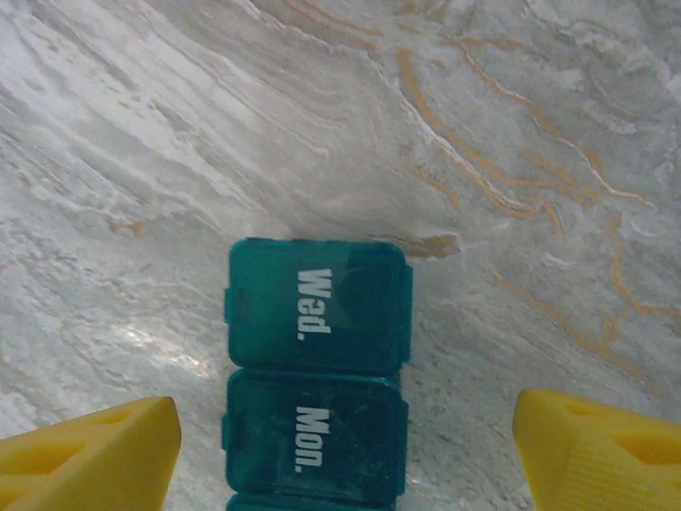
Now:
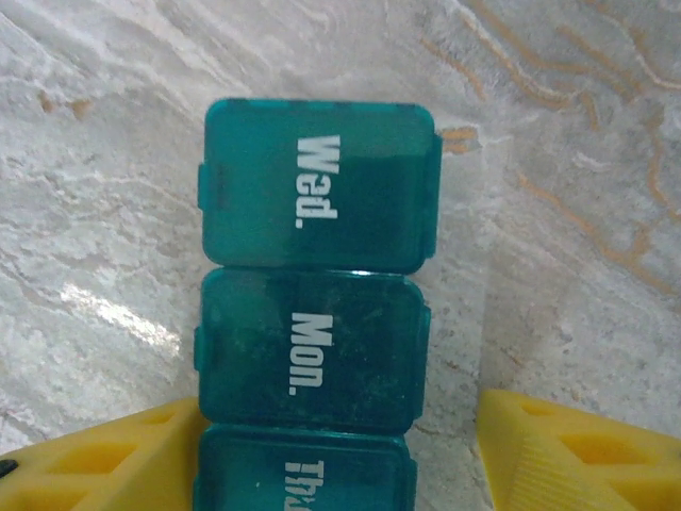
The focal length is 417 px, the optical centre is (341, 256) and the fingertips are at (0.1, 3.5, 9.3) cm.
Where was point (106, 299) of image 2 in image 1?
[158, 379]
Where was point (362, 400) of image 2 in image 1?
[353, 478]
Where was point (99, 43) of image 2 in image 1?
[151, 178]
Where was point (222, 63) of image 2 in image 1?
[245, 190]
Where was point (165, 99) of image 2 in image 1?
[201, 220]
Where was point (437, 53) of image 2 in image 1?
[419, 176]
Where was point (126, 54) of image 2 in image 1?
[171, 186]
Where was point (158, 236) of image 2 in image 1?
[197, 329]
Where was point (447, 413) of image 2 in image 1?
[442, 481]
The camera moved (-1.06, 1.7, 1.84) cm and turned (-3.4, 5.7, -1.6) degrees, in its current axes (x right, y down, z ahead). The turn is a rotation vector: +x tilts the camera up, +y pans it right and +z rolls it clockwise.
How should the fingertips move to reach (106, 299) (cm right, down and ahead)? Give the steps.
In image 1: (158, 379)
Lens distortion: small
Corrected for the turn = (158, 379) rotated by (3.4, -5.7, 1.6) degrees = (106, 352)
Disparity in y = 352 - 299 = 53 px
Pixels from centre = 352 - 256 = 96 px
Depth = (focal length * move down - pixels from centre * move ahead) / disparity = (417 * 1.7 - 96 * 1.84) / 53 = (708.9 - 176.64) / 53 = 532.26 / 53 = 10.0 cm
Right of the camera = (x - centre x) * depth / focal length = (106 - 341) * 10.0 / 417 = -5.6 cm
Down from the camera = (y - centre y) * depth / focal length = (299 - 256) * 10.0 / 417 = 1.0 cm
Offset = (right, down, depth) - fingertips = (-5.6, 1.0, 10.0) - (0.1, 3.5, 9.3) = (-5.7, -2.5, 0.7) cm
If I closed now, would that point be between the fingertips? no
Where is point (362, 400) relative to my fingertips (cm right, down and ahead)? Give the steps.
In image 1: (353, 478)
Lens distortion: small
Corrected for the turn = (353, 478) rotated by (3.4, -5.7, 1.6) degrees = (306, 447)
Disparity in x = 306 - 362 = -56 px
Pixels from centre = 306 - 341 = -35 px
Depth = (focal length * move right - pixels from centre * move ahead) / disparity = (417 * (-1.06) - (-35) * 1.84) / (-56) = (-442.02 - (-64.4)) / (-56) = -377.62 / (-56) = 6.7 cm
Right of the camera = (x - centre x) * depth / focal length = (362 - 341) * 6.7 / 417 = 0.3 cm
Down from the camera = (y - centre y) * depth / focal length = (400 - 256) * 6.7 / 417 = 2.3 cm
Offset = (right, down, depth) - fingertips = (0.3, 2.3, 6.7) - (0.1, 3.5, 9.3) = (0.2, -1.2, -2.6) cm
If I closed now, would that point be between the fingertips? no
